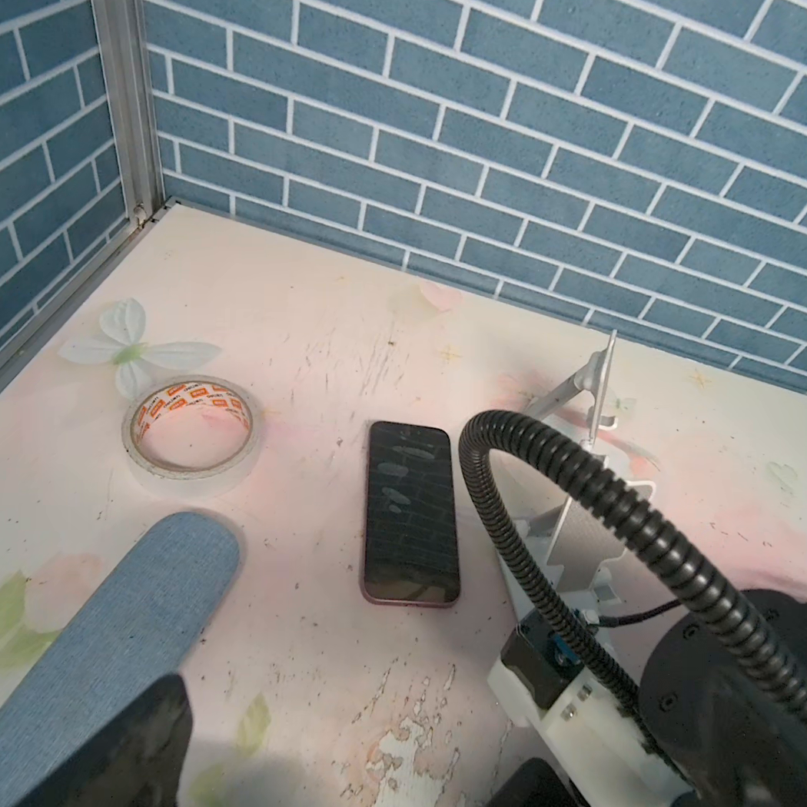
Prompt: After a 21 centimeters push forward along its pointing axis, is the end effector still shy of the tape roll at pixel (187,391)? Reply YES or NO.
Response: YES

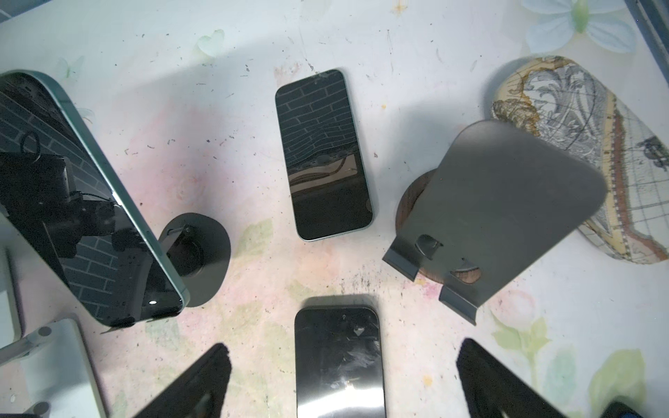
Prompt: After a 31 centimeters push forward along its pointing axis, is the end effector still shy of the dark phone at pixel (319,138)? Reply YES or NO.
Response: NO

